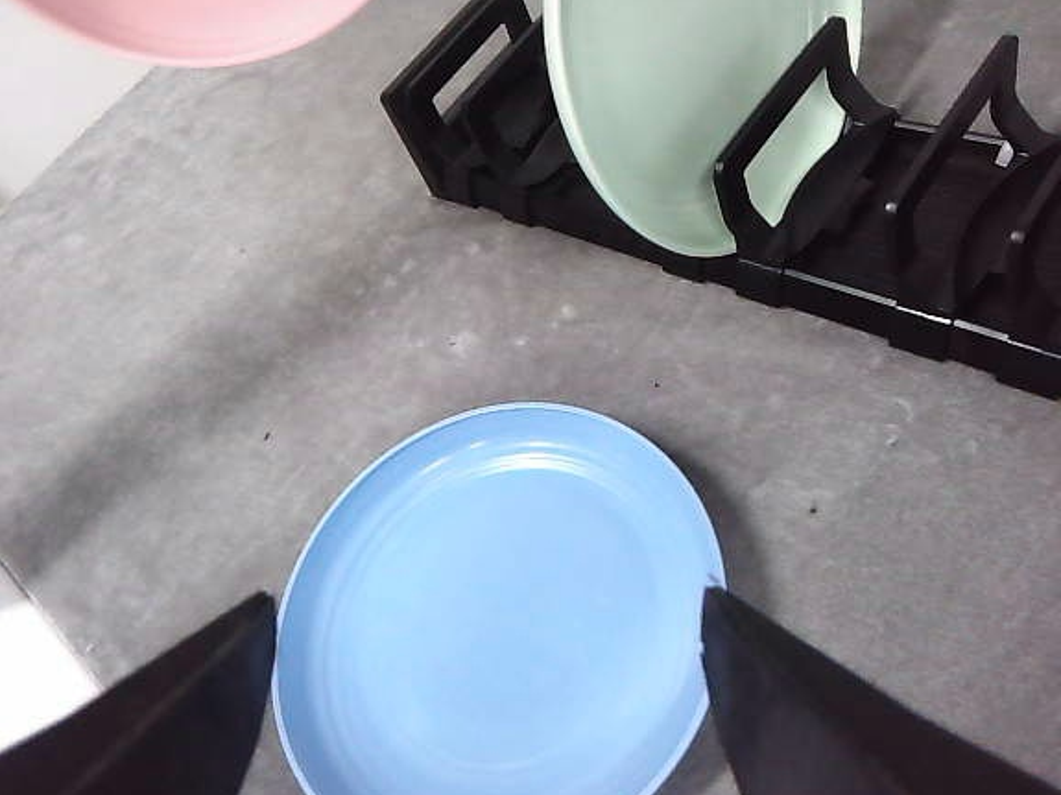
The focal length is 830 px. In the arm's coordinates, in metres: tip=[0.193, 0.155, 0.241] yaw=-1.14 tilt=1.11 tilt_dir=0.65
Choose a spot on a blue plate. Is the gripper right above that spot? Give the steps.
Blue plate: pixel (489, 677)
Where the gripper would land: below the image
Error right in the image ≈ -0.086 m
Error up in the image ≈ 0.083 m
Image right, in the arm's axes = (cos(yaw), sin(yaw)) = (cos(-1.14), sin(-1.14)) = (0.418, -0.909)
Image up, in the arm's axes = (-sin(yaw), cos(yaw)) = (0.909, 0.418)
Move = error right × image right + error up × image up = -0.086 × (0.418, -0.909) + 0.083 × (0.909, 0.418) = (0.039, 0.113) m
Goal = tip + move = (0.193, 0.155) + (0.039, 0.113) = (0.232, 0.268) m
Length of the move = √(0.039² + 0.113²) = 0.120 m
Lined up (within 0.02 m)? 0.120 ≥ 0.02, so no
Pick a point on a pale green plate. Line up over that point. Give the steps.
Pale green plate: pixel (661, 61)
Where the gripper would land: below the image
Error right in the image ≈ 0.042 m
Error up in the image ≈ 0.307 m
Image right, in the arm's axes = (cos(yaw), sin(yaw)) = (cos(-1.14), sin(-1.14)) = (0.418, -0.909)
Image up, in the arm's axes = (-sin(yaw), cos(yaw)) = (0.909, 0.418)
Move = error right × image right + error up × image up = 0.042 × (0.418, -0.909) + 0.307 × (0.909, 0.418) = (0.297, 0.090) m
Goal = tip + move = (0.193, 0.155) + (0.297, 0.090) = (0.490, 0.245) m
Length of the move = √(0.297² + 0.090²) = 0.310 m
Lined up before the move (within 0.02 m)? 0.310 ≥ 0.02, so no
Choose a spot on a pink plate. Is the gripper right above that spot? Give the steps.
Pink plate: pixel (185, 23)
Where the gripper would land: below the image
Error right in the image ≈ -0.122 m
Error up in the image ≈ 0.268 m
Image right, in the arm's axes = (cos(yaw), sin(yaw)) = (cos(-1.14), sin(-1.14)) = (0.418, -0.909)
Image up, in the arm's axes = (-sin(yaw), cos(yaw)) = (0.909, 0.418)
Move = error right × image right + error up × image up = -0.122 × (0.418, -0.909) + 0.268 × (0.909, 0.418) = (0.193, 0.223) m
Goal = tip + move = (0.193, 0.155) + (0.193, 0.223) = (0.386, 0.378) m
Length of the move = √(0.193² + 0.223²) = 0.295 m
Lined up (within 0.02 m)? 0.295 ≥ 0.02, so no
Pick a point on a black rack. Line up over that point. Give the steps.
Black rack: pixel (943, 286)
Where the gripper would land: below the image
Error right in the image ≈ 0.126 m
Error up in the image ≈ 0.207 m
Image right, in the arm's axes = (cos(yaw), sin(yaw)) = (cos(-1.14), sin(-1.14)) = (0.418, -0.909)
Image up, in the arm's axes = (-sin(yaw), cos(yaw)) = (0.909, 0.418)
Move = error right × image right + error up × image up = 0.126 × (0.418, -0.909) + 0.207 × (0.909, 0.418) = (0.241, -0.028) m
Goal = tip + move = (0.193, 0.155) + (0.241, -0.028) = (0.434, 0.127) m
Length of the move = √(0.241² + (-0.028)²) = 0.243 m
Lined up before the move (within 0.02 m)? 0.243 ≥ 0.02, so no
